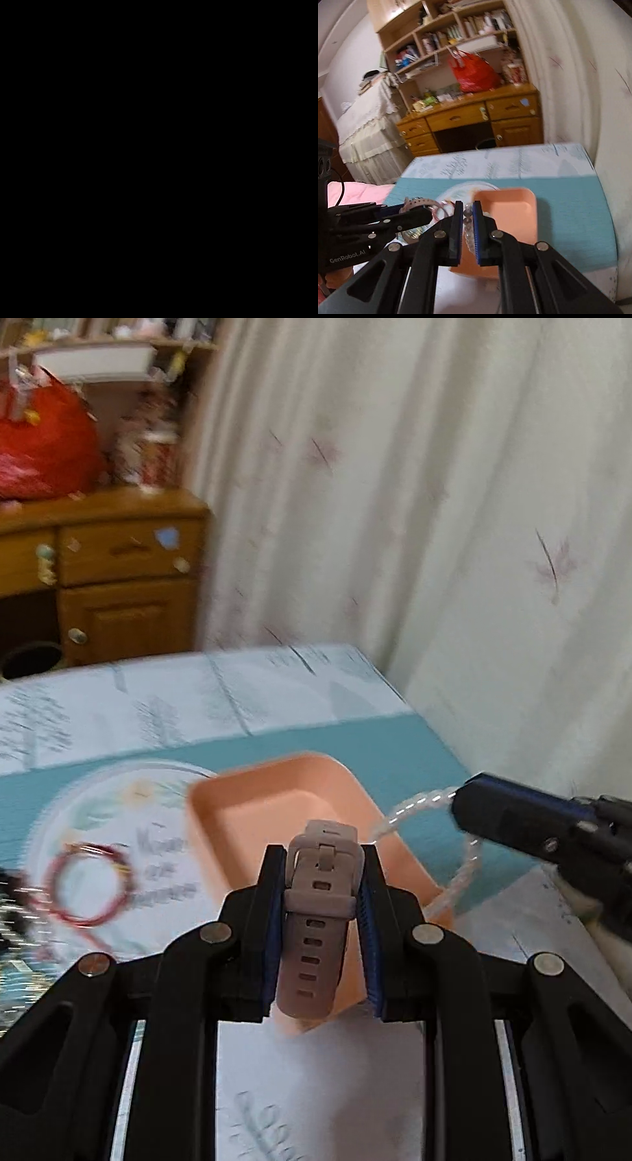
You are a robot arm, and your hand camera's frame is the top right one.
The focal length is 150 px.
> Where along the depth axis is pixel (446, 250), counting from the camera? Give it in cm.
6.6cm
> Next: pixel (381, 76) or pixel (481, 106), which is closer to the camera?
pixel (481, 106)
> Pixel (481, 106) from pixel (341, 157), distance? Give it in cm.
236.7cm
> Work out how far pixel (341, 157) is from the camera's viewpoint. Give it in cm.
169.4cm
